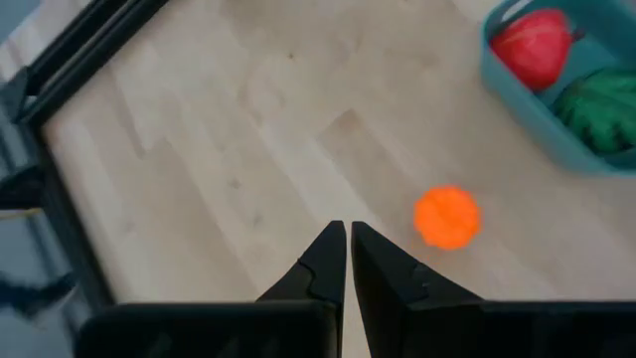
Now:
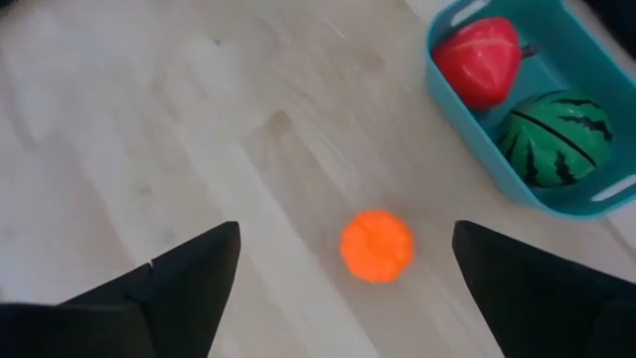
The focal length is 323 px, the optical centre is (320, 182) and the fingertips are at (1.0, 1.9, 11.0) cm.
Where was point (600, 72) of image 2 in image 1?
out of view
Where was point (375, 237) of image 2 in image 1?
[446, 208]
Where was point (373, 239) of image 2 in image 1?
[444, 210]
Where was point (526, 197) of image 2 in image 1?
[588, 160]
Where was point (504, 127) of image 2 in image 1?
[559, 104]
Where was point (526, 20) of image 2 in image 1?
[572, 9]
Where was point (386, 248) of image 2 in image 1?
[457, 218]
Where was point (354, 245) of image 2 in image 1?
[427, 217]
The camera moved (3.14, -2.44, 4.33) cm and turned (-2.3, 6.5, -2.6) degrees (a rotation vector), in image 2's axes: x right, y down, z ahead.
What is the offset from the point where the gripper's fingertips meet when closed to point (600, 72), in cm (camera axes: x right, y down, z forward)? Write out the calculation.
In image 1: out of view, so can't triangulate
Estimated depth ≈ 21.4 cm
Right of the camera ≈ 18.8 cm
Down from the camera ≈ -7.4 cm
Offset = (right, down, depth) − fingertips = (18.8, -7.4, 21.4) − (1.0, 1.9, 11.0) = (17.8, -9.3, 10.4) cm
Between the fingers? no
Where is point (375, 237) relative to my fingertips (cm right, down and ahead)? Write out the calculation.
In image 1: (446, 208)
Lens distortion: small
Without the rotation = (446, 208) rotated by (2.3, -6.5, 2.6) degrees = (404, 199)
Shift in y = 199 − 237 = -38 px
Pixels from centre = 199 − 182 = 17 px
Depth = (focal length × move down − pixels from centre × move ahead) ÷ shift = (323 × (-2.44) − 17 × 4.33) ÷ (-38) = (-788.12 − 73.61) ÷ (-38) = -861.73 ÷ (-38) = 22.7 cm
Right of the camera = (x − centre x) × depth ÷ focal length = (375 − 320) × 22.7 ÷ 323 = 3.9 cm
Down from the camera = (y − centre y) × depth ÷ focal length = (237 − 182) × 22.7 ÷ 323 = 3.9 cm
Offset = (right, down, depth) − fingertips = (3.9, 3.9, 22.7) − (1.0, 1.9, 11.0) = (2.9, 2.0, 11.7) cm
Between the fingers? no
